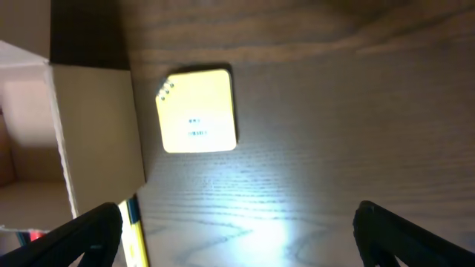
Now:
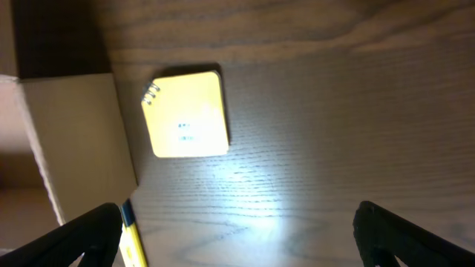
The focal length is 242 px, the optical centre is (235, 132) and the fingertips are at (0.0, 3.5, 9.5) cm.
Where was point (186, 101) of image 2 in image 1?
[198, 97]
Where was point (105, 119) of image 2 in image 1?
[121, 112]
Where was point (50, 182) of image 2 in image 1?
[68, 173]
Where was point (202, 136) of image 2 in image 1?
[212, 132]
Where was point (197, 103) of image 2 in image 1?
[208, 99]
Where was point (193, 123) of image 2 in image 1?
[203, 119]
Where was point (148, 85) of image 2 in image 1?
[163, 81]
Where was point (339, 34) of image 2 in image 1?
[343, 37]
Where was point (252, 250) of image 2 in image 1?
[256, 254]
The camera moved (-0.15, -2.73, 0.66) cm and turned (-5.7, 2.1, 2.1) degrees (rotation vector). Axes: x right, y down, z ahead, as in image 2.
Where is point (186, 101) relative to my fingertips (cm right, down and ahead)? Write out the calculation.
In image 1: (198, 97)
Lens distortion: small
With the camera's turn undone = (198, 97) rotated by (5.7, -2.1, -2.1) degrees = (186, 73)
Disparity in y = 73 − 101 = -28 px
Pixels from centre = 73 − 132 = -59 px
Depth = (focal length × move down − pixels from centre × move ahead) / disparity = (242 × (-2.73) − (-59) × 0.66) / (-28) = (-660.66 − (-38.94)) / (-28) = -621.72 / (-28) = 22.2 cm
Right of the camera = (x − centre x) × depth / focal length = (186 − 235) × 22.2 / 242 = -4.5 cm
Down from the camera = (y − centre y) × depth / focal length = (101 − 132) × 22.2 / 242 = -2.8 cm
From the fingertips = (right, down, depth) − fingertips = (-4.5, -2.8, 22.2) − (0.0, 3.5, 9.5) = (-4.5, -6.3, 12.7) cm
Is that point where the fingertips would close? no
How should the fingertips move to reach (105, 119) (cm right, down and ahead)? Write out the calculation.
In image 1: (121, 112)
Lens distortion: small
With the camera's turn undone = (121, 112) rotated by (5.7, -2.1, -2.1) degrees = (107, 91)
Disparity in y = 91 − 119 = -28 px
Pixels from centre = 91 − 132 = -41 px
Depth = (focal length × move down − pixels from centre × move ahead) / disparity = (242 × (-2.73) − (-41) × 0.66) / (-28) = (-660.66 − (-27.06)) / (-28) = -633.6 / (-28) = 22.6 cm
Right of the camera = (x − centre x) × depth / focal length = (105 − 235) × 22.6 / 242 = -12.1 cm
Down from the camera = (y − centre y) × depth / focal length = (119 − 132) × 22.6 / 242 = -1.2 cm
From the fingertips = (right, down, depth) − fingertips = (-12.1, -1.2, 22.6) − (0.0, 3.5, 9.5) = (-12.1, -4.7, 13.1) cm
Is that point where the fingertips would close? no
